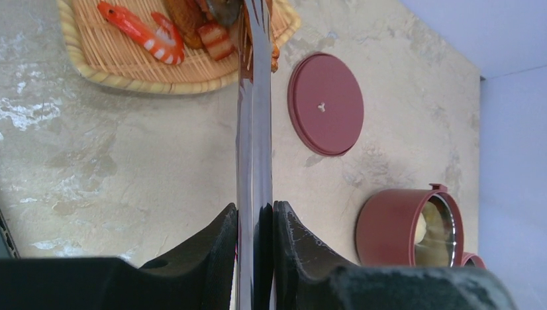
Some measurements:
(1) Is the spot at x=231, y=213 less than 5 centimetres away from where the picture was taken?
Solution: No
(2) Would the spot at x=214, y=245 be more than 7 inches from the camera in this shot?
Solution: No
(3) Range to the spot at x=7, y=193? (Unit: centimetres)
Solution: 20.8 centimetres
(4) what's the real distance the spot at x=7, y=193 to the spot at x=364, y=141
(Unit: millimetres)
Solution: 419 millimetres
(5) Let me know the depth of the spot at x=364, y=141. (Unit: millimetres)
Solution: 450 millimetres
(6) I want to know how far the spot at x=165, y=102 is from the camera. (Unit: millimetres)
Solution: 276 millimetres
